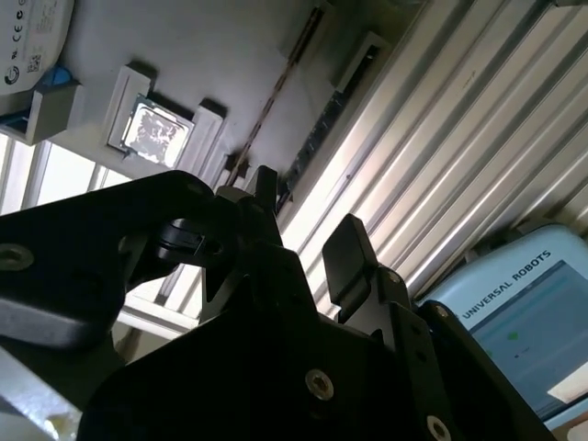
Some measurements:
Is it the case that the spot at pixel (226, 247) is closer to the camera than the spot at pixel (91, 245)? Format: JSON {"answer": false}
Between the spot at pixel (226, 247) and the spot at pixel (65, 69), how far is it? (in cm) A rough figure will do. Format: JSON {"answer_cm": 19}
Which is nearer in depth, the spot at pixel (65, 69) or the spot at pixel (574, 129)? Format: JSON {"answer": "spot at pixel (65, 69)"}
What depth would a depth sensor at the camera report for the spot at pixel (341, 117)? (in cm) A rough figure will do. Format: JSON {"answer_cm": 23}
How far is the spot at pixel (341, 117) located from the spot at pixel (574, 129)? (in cm) A rough figure will do. Format: JSON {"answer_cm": 17}
Can you tell how far the spot at pixel (572, 26) is from the camera? (in cm) A rough figure will do. Format: JSON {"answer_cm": 22}
Tell me the distance between the camera and the spot at pixel (452, 152). (in cm) A rough figure will do. Format: JSON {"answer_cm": 26}
